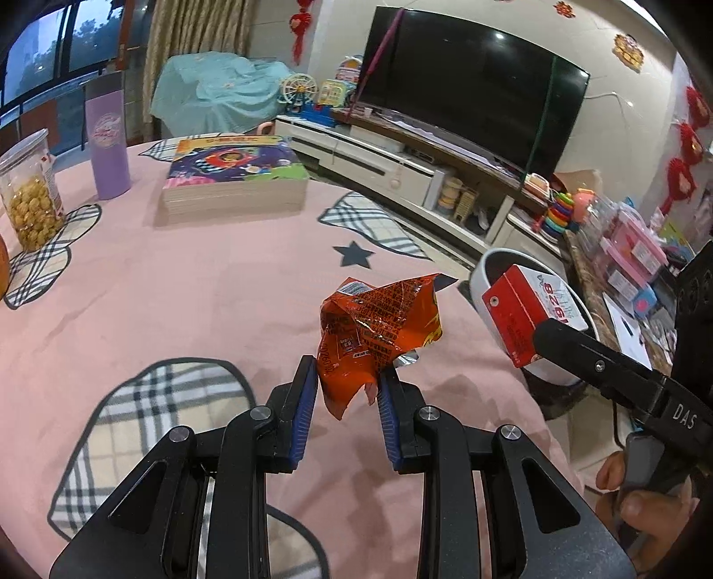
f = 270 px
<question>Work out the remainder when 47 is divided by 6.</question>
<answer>5</answer>
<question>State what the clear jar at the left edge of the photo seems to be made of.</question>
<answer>It seems to be made of clear plastic.</answer>
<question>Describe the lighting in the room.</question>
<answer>Soft, fairly even indoor light</answer>
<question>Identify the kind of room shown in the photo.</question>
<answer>It looks like a living room in a home, with a large television on the far side.</answer>
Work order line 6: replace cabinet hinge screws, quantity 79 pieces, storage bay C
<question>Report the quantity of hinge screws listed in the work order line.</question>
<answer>The work order lists 79 pieces.</answer>
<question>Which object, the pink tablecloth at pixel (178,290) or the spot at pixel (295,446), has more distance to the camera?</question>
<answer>the pink tablecloth at pixel (178,290)</answer>
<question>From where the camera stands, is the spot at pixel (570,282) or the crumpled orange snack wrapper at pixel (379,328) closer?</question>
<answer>the crumpled orange snack wrapper at pixel (379,328)</answer>
